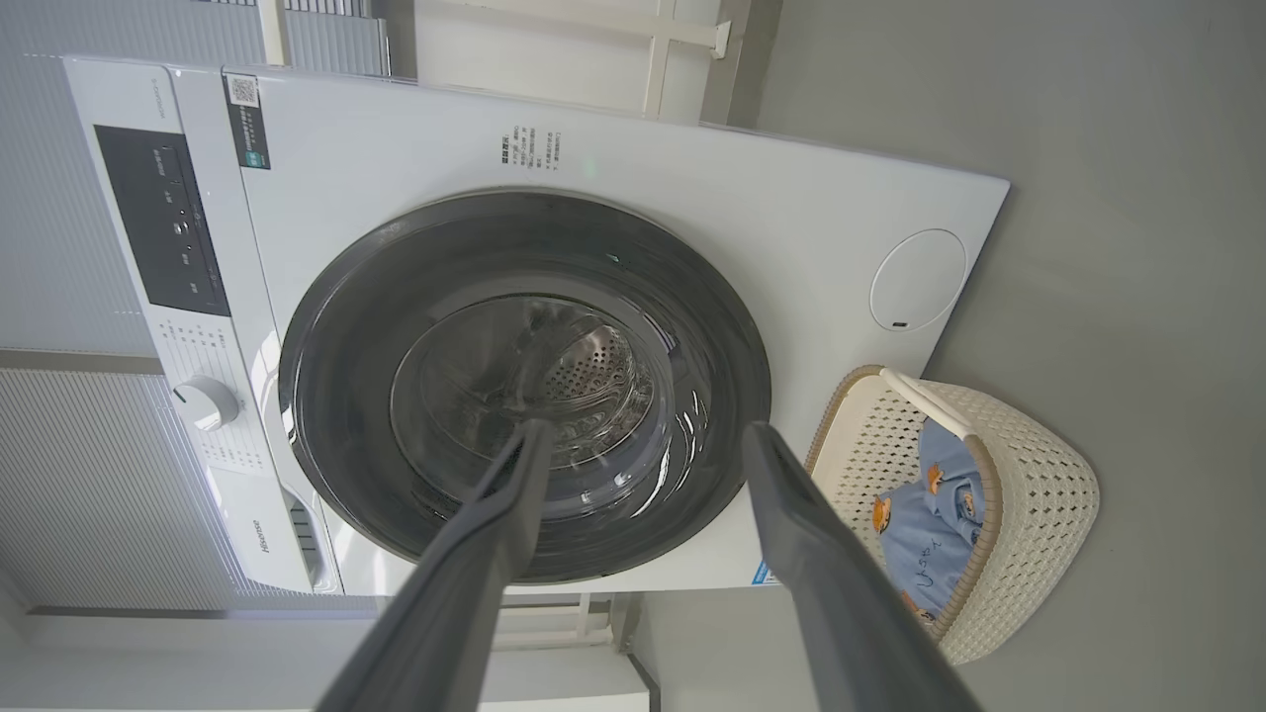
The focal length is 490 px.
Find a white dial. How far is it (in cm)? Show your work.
Location: (205, 403)
Edges: (192, 377), (221, 428)
Span in the image = √((221 − 192)² + (428 − 377)²) = 59 px
Physical span ≈ 5.4 cm
Depth = focal length × physical span / span in the image = 490 × 5.4 / 59 = 44.8 cm
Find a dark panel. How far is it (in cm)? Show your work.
Location: (163, 222)
Edges: (139, 130), (185, 310)
Span in the image = √((185 − 139)² + (310 − 130)²) = 186 px
Physical span ≈ 14.6 cm
Depth = focal length × physical span / span in the image = 490 × 14.6 / 186 = 38.5 cm
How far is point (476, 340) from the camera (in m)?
0.518
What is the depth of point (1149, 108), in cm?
36.2
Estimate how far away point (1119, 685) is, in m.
0.355
